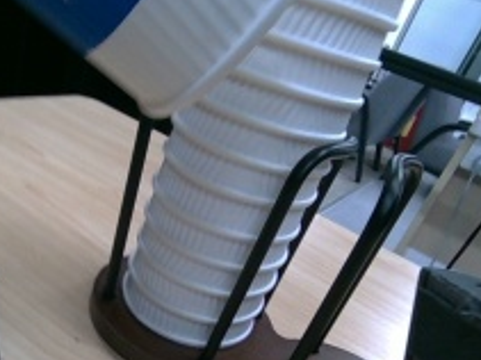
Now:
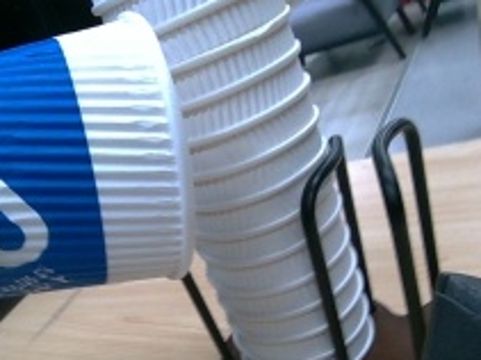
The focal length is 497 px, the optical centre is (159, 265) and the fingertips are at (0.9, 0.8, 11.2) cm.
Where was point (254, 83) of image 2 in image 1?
[353, 17]
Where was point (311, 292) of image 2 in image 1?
[239, 253]
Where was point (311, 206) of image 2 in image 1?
[303, 174]
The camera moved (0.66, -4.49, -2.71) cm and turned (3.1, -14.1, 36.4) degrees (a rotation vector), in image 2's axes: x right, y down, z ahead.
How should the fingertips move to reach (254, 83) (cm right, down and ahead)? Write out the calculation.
In image 1: (353, 17)
Lens distortion: small
Corrected for the turn = (353, 17) rotated by (-3.1, 14.1, -36.4) degrees = (294, -80)
Parallax in y = -80 - 83 = -163 px
Pixels from centre = -80 - 265 = -345 px
Depth = (focal length × move down - pixels from centre × move ahead) / parallax = (497 × (-4.49) - (-345) × (-2.71)) / (-163) = (-2231.53 - 934.95) / (-163) = -3166.48 / (-163) = 19.4 cm
Right of the camera = (x - centre x) × depth / focal length = (254 - 159) × 19.4 / 497 = 3.7 cm
Down from the camera = (y - centre y) × depth / focal length = (83 - 265) × 19.4 / 497 = -7.1 cm
Offset = (right, down, depth) - fingertips = (3.7, -7.1, 19.4) - (0.9, 0.8, 11.2) = (2.8, -7.9, 8.2) cm
Would the fingertips close on that exact spot? no
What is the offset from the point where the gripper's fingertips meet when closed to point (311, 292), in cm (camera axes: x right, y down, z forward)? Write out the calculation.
In image 1: (239, 253)
Lens distortion: small
Corrected for the turn = (239, 253) rotated by (-3.1, 14.1, -36.4) degrees = (347, 191)
Parallax in y = 191 - 292 = -101 px
Pixels from centre = 191 - 265 = -74 px
Depth = (focal length × move down - pixels from centre × move ahead) / parallax = (497 × (-4.49) - (-74) × (-2.71)) / (-101) = (-2231.53 - 200.54) / (-101) = -2432.07 / (-101) = 24.1 cm
Right of the camera = (x - centre x) × depth / focal length = (311 - 159) × 24.1 / 497 = 7.4 cm
Down from the camera = (y - centre y) × depth / focal length = (292 - 265) × 24.1 / 497 = 1.3 cm
Offset = (right, down, depth) - fingertips = (7.4, 1.3, 24.1) - (0.9, 0.8, 11.2) = (6.5, 0.5, 12.9) cm
Would the fingertips close on that exact spot? no
